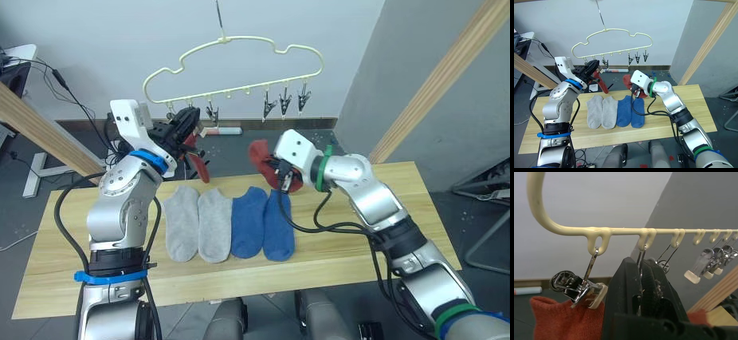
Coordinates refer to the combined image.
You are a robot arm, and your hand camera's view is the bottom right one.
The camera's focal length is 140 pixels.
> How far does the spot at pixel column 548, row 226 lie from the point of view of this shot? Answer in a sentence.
From the viewpoint of this photo, the spot at pixel column 548, row 226 is 0.075 metres away.
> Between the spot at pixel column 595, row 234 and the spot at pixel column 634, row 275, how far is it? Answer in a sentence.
The spot at pixel column 595, row 234 lies at a distance from the spot at pixel column 634, row 275 of about 0.034 metres.
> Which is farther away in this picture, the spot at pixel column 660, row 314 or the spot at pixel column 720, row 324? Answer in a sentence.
Between the spot at pixel column 660, row 314 and the spot at pixel column 720, row 324, the object deeper in the scene is the spot at pixel column 720, row 324.
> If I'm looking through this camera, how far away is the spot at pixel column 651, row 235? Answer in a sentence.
Relative to the camera, the spot at pixel column 651, row 235 sits at a depth of 0.102 metres.
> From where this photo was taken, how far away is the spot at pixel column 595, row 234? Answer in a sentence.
The z-distance from the camera to the spot at pixel column 595, row 234 is 0.083 metres.
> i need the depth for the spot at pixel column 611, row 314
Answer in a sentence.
Relative to the camera, the spot at pixel column 611, row 314 sits at a depth of 0.063 metres.
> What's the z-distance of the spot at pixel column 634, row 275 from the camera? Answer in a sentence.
The z-distance from the camera to the spot at pixel column 634, row 275 is 0.074 metres.
